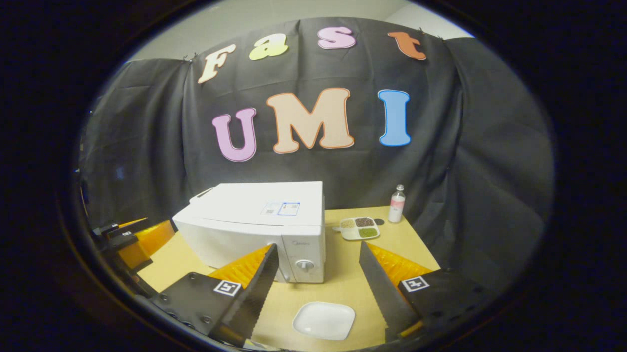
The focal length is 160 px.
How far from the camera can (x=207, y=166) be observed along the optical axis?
2.666 ft

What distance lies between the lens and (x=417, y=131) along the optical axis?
2.021 feet

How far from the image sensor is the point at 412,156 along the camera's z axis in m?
0.664

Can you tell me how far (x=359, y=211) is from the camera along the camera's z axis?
77.8cm

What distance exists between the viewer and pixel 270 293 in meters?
0.334

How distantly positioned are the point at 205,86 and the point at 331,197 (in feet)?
3.409

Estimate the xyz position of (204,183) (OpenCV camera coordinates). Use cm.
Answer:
(-71.0, 4.9, 86.4)

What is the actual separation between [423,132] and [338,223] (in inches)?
25.41

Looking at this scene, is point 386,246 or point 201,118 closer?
point 386,246

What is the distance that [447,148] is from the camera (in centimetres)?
59.6

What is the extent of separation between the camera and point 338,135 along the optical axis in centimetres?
67.6

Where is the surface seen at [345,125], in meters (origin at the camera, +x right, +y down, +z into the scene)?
(0.138, -0.252, 0.654)

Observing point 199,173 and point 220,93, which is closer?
point 220,93

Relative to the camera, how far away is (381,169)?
2.354 feet

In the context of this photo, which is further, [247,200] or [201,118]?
[201,118]

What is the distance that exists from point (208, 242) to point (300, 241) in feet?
0.862

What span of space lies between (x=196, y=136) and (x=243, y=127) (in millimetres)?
360
